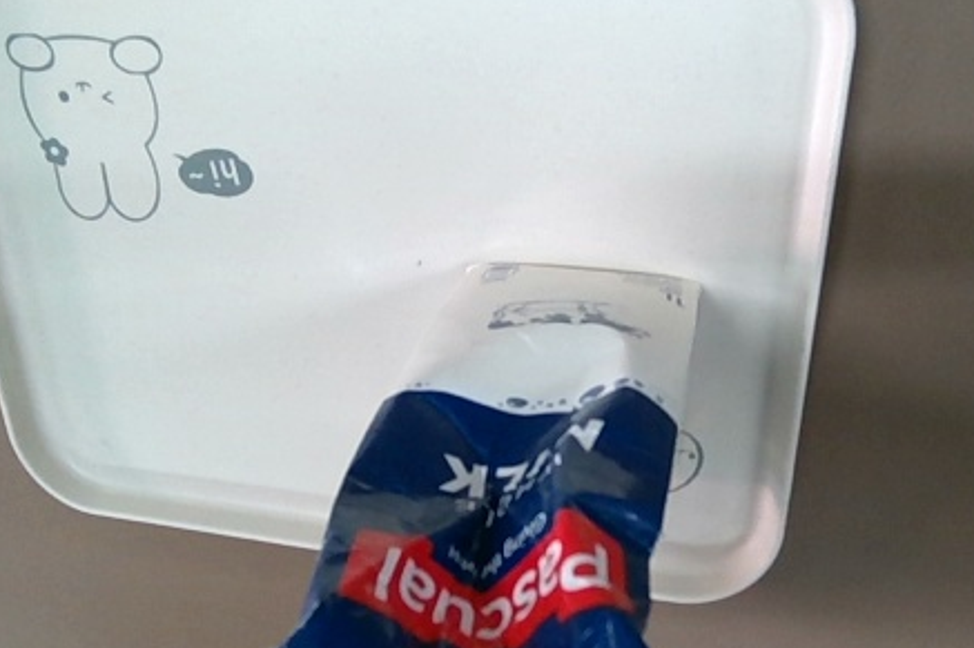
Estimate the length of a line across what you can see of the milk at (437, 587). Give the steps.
True size ≈ 4.8 cm
Edges: (311, 583), (650, 596)
Size in pixels = √((650 − 311)² + (596 − 583)²) = 339 px
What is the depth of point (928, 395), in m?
0.271
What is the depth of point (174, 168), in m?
0.299
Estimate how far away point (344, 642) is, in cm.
11.6
